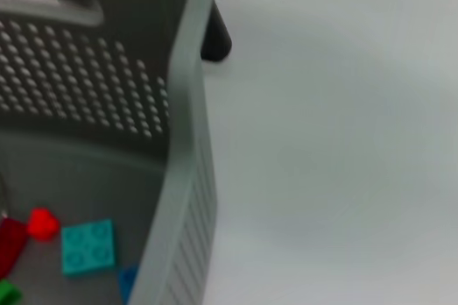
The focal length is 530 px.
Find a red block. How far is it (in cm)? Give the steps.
Position in the image: (45, 227)
Opposite edges: (31, 214), (53, 237)
Size in pixels = √((53 − 31)² + (237 − 214)²) = 32 px
Actual size ≈ 2.0 cm
Depth = focal length × actual size ÷ size in pixels = 530 × 2.0 ÷ 32 = 33.1 cm
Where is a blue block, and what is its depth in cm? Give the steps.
Position in the image: (88, 243)
Opposite edges: (62, 252), (113, 243)
Size in pixels = √((113 − 62)² + (252 − 243)²) = 52 px
Actual size ≈ 3.0 cm
Depth = focal length × actual size ÷ size in pixels = 530 × 3.0 ÷ 52 = 30.6 cm
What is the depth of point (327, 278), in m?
0.337
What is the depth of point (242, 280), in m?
0.336
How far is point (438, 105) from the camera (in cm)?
40.4
